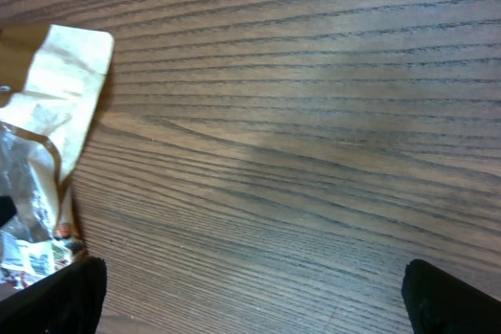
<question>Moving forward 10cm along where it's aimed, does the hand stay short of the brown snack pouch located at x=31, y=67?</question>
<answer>yes</answer>
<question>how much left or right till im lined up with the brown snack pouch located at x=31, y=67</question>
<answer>Looks like 160mm left.</answer>
